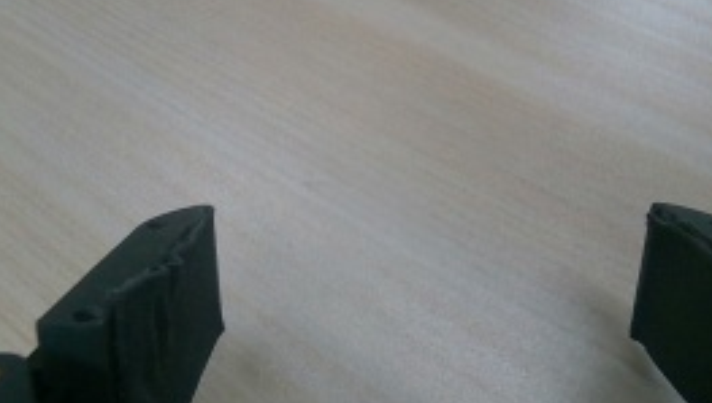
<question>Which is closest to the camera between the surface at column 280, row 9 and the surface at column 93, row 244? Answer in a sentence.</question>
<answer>Of the surface at column 280, row 9 and the surface at column 93, row 244, the shallower in depth is the surface at column 93, row 244.</answer>
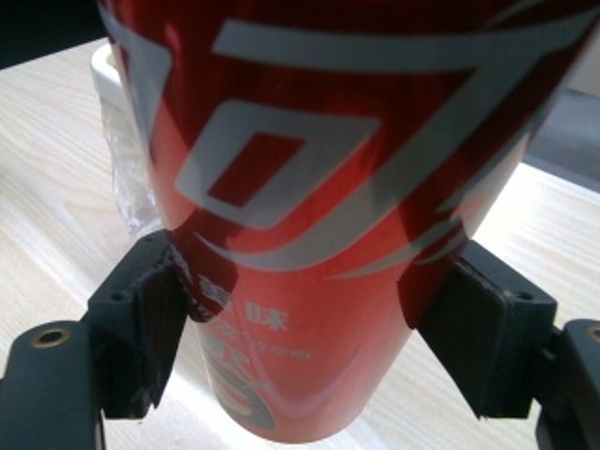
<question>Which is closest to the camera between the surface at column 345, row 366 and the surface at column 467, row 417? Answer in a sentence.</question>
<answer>Of the surface at column 345, row 366 and the surface at column 467, row 417, the shallower in depth is the surface at column 345, row 366.</answer>
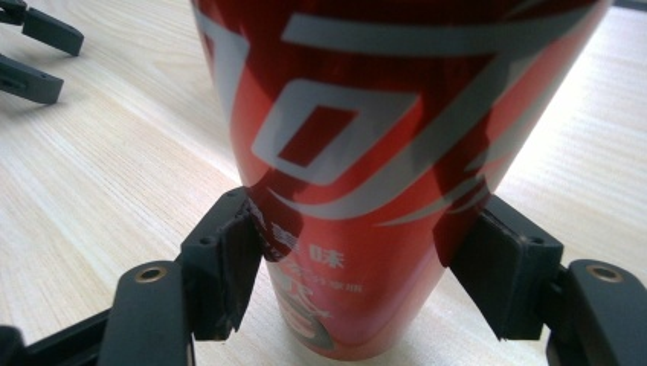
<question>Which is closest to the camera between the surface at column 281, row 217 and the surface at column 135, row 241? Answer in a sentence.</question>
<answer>Of the surface at column 281, row 217 and the surface at column 135, row 241, the shallower in depth is the surface at column 281, row 217.</answer>
